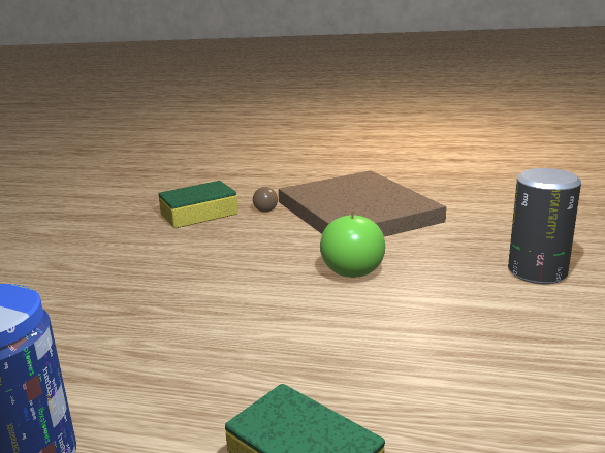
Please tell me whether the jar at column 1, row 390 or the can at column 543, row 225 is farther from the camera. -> the can
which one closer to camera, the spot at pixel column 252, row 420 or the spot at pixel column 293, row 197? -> the spot at pixel column 252, row 420
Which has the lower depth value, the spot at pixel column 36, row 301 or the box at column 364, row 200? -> the spot at pixel column 36, row 301
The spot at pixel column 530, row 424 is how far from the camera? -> 51.4 cm
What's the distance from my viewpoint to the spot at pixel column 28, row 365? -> 41.5 cm
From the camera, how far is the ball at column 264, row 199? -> 94.0 cm
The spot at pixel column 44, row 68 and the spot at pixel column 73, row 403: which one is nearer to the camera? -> the spot at pixel column 73, row 403
